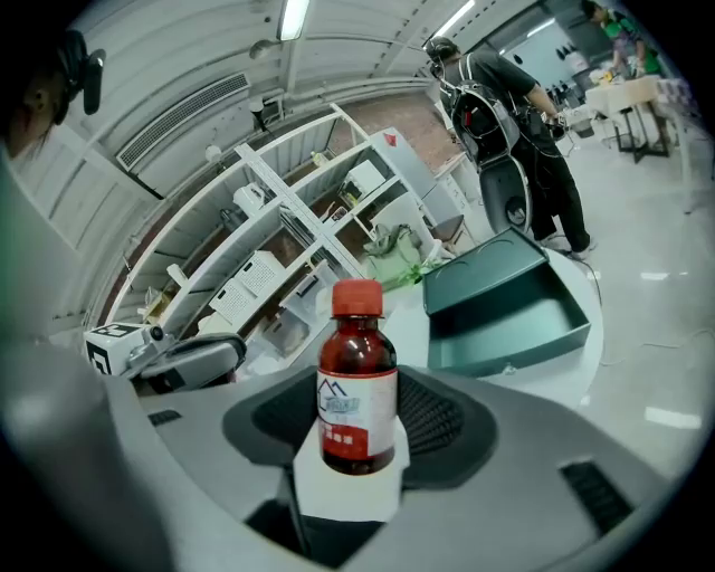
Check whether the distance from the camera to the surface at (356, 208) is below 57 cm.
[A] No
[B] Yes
A
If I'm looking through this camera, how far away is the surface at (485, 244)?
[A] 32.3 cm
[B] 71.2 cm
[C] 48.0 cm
A
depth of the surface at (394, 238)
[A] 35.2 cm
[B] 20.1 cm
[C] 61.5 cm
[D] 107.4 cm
D
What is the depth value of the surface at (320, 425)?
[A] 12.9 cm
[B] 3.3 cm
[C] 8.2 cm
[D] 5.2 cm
C
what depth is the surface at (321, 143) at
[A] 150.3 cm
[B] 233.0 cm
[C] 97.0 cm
A
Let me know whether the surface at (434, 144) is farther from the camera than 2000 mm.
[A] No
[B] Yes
B
